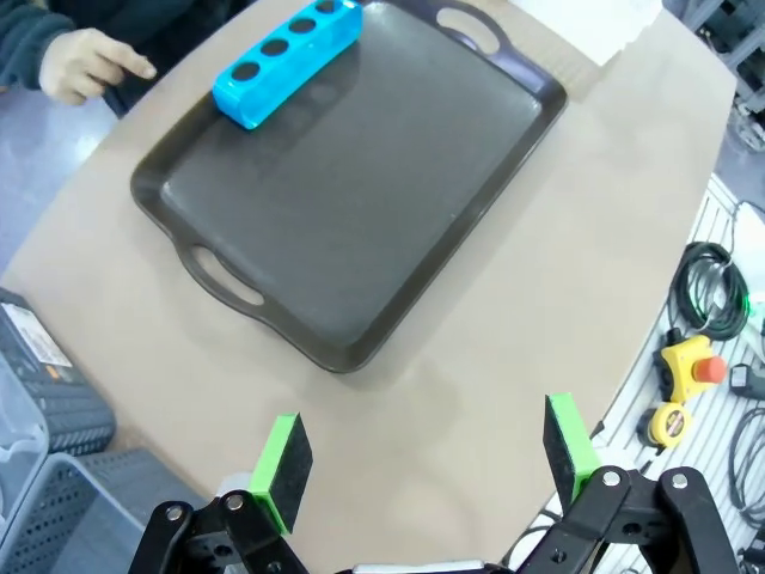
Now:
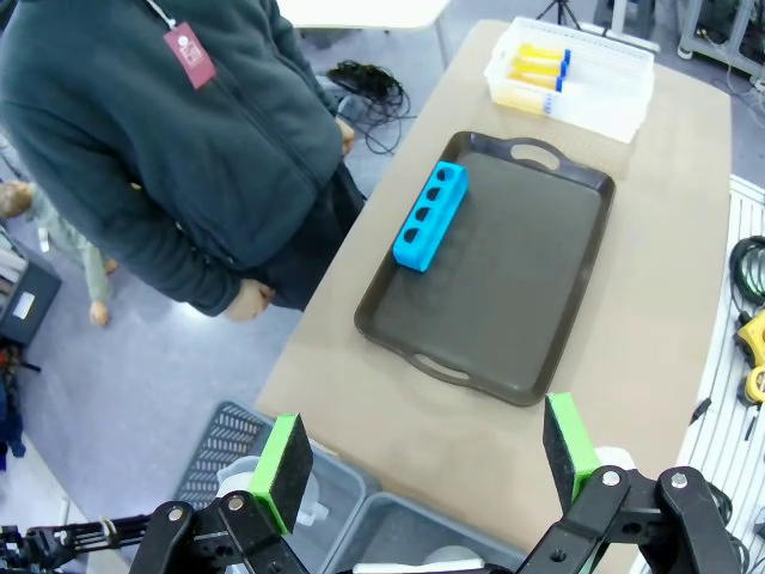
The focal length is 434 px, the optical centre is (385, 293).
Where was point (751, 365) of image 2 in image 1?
[665, 396]
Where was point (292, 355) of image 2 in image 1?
[56, 213]
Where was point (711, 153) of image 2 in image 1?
[700, 125]
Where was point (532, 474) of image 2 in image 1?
[323, 471]
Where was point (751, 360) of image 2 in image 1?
[667, 391]
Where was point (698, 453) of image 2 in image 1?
hidden
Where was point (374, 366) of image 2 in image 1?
[143, 251]
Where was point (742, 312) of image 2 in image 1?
[674, 328]
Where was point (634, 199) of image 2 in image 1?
[587, 130]
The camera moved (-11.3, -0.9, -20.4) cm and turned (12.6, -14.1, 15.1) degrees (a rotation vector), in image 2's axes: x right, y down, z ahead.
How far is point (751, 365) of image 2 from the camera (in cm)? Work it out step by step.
In image 1: (665, 396)
Lens distortion: too large to triangulate
Depth ≈ 58.5 cm
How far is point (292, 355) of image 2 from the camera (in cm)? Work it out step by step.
In image 1: (56, 213)
Lens distortion: too large to triangulate
Depth ≈ 65.1 cm
